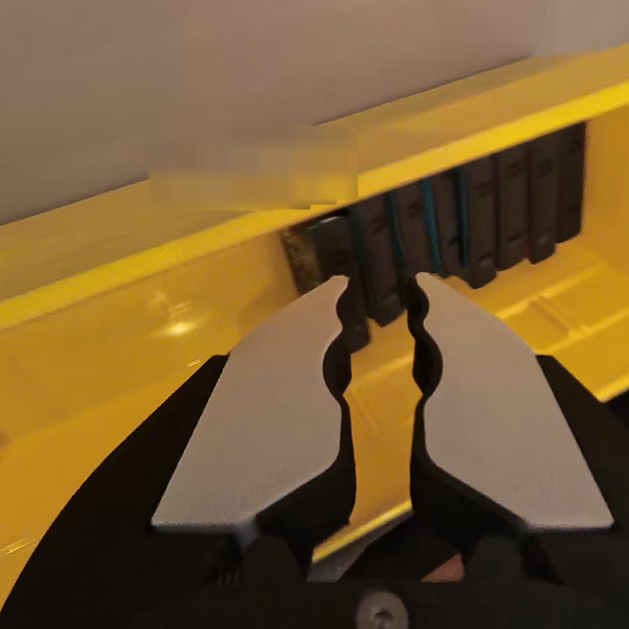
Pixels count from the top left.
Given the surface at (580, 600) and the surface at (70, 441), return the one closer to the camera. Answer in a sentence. Comparing how far the surface at (580, 600) and the surface at (70, 441) are from the camera, the nearer is the surface at (580, 600).
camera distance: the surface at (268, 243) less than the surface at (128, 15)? No.
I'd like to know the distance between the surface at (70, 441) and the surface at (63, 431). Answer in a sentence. The 3D distance between the surface at (70, 441) and the surface at (63, 431) comes to 8 millimeters.
